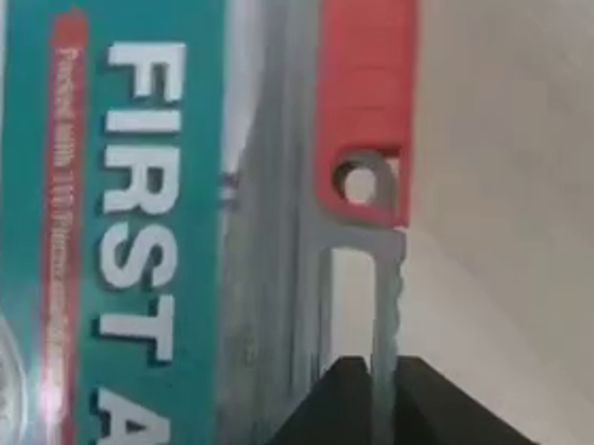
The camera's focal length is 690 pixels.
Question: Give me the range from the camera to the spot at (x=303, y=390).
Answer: Roughly 9.7 cm.

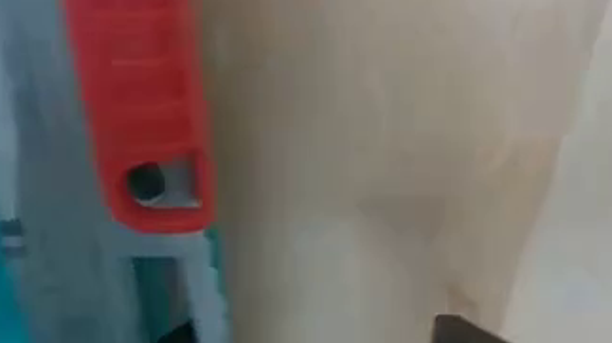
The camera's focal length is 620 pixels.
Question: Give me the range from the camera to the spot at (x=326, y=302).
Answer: Roughly 12.3 cm.

